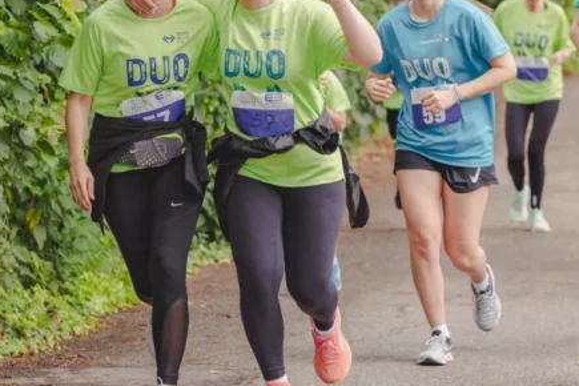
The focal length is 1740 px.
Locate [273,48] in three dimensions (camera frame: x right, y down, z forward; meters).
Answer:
(-0.06, -0.55, 6.64)

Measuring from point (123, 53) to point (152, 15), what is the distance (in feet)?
0.65

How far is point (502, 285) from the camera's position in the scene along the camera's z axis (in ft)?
34.5

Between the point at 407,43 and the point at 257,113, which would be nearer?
the point at 257,113

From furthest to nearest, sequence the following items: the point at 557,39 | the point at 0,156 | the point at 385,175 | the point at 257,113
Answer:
the point at 385,175 → the point at 557,39 → the point at 0,156 → the point at 257,113

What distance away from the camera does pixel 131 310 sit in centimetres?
960

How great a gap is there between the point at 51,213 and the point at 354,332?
1.69 metres

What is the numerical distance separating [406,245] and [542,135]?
1.33m

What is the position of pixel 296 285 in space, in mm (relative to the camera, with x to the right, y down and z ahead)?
(26, 366, 6907)

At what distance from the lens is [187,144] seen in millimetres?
6759

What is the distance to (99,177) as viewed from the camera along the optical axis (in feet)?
22.4

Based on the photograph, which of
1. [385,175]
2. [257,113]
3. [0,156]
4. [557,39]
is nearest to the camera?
[257,113]

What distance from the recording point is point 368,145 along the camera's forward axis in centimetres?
1913

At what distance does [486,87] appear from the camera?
776 cm

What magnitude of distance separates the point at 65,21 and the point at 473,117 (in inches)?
77.2

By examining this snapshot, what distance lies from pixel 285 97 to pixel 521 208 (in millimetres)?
6966

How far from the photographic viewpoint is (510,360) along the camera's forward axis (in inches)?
323

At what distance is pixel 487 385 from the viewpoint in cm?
762

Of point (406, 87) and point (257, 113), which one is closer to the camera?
point (257, 113)

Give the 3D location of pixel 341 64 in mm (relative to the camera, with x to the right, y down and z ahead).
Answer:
(204, -506, 6824)

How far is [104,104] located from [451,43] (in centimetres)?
187

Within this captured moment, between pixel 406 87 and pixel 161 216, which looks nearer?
pixel 161 216

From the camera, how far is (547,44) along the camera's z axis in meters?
12.8
